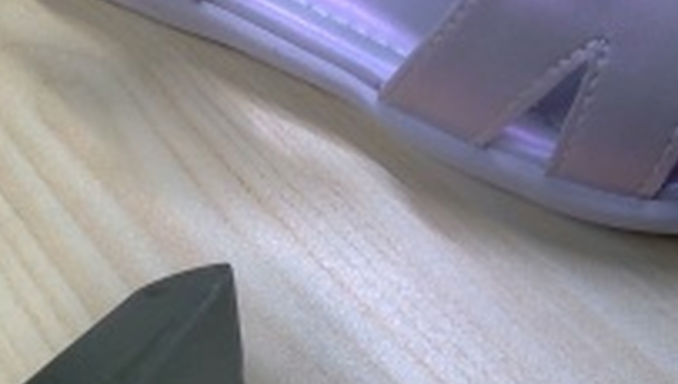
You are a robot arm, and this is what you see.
Range to point [238, 232]?

I'd say 0.121 m.

Range to point [128, 222]?

I'd say 0.126 m.

Range to point [15, 98]?

I'd say 0.145 m.

Range to point [375, 141]?

I'd say 0.126 m.

Range to point [272, 105]?

I'd say 0.134 m.

Range to point [482, 372]?

I'd say 0.100 m.

